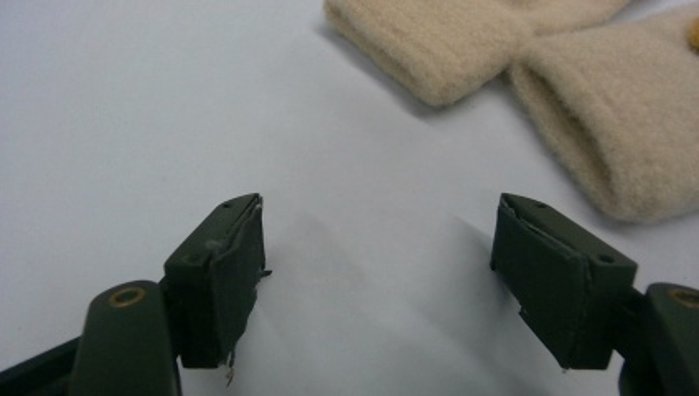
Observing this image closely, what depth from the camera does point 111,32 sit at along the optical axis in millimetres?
164

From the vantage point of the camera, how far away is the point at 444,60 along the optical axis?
0.13 meters

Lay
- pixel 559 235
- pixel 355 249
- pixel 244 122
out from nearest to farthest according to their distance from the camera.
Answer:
1. pixel 559 235
2. pixel 355 249
3. pixel 244 122

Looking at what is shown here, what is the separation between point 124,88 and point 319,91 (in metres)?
0.08

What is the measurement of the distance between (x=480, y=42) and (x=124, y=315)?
13.5cm

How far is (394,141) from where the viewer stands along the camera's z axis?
0.423ft

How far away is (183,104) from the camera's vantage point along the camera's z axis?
140 mm

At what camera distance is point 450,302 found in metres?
0.10

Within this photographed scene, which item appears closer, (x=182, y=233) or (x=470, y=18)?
(x=182, y=233)

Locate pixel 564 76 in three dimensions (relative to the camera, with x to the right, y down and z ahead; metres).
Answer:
(0.071, -0.040, 0.117)

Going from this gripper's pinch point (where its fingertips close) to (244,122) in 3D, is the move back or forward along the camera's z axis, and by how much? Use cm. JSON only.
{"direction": "forward", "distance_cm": 2.2}

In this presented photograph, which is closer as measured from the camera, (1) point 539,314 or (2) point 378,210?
(1) point 539,314

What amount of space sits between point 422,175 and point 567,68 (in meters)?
0.06

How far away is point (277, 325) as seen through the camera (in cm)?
9.8

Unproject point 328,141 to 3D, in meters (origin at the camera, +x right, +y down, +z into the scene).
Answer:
(-0.007, -0.020, 0.130)

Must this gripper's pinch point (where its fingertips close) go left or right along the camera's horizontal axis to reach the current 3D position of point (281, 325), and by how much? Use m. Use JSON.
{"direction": "left", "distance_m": 0.027}

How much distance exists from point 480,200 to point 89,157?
0.451 ft

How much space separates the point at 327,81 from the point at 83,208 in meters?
0.10

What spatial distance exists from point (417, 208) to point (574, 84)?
6.4 centimetres

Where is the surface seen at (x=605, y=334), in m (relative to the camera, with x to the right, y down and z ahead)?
(0.045, 0.024, 0.063)

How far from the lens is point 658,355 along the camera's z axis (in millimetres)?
52

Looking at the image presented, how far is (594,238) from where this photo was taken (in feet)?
0.23

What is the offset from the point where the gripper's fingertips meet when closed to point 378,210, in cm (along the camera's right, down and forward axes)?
(0.1, -0.2, 0.3)

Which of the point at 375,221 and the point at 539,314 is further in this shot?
the point at 375,221

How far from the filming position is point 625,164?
4.02 inches

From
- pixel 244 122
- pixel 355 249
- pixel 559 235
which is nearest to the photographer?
pixel 559 235

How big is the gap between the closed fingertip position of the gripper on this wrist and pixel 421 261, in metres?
0.02
